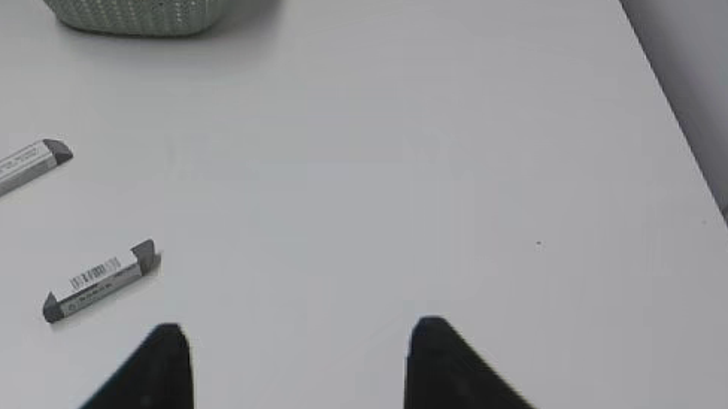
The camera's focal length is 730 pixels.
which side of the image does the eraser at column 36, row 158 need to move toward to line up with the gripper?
Right.

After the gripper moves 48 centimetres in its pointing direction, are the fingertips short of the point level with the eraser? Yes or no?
No.

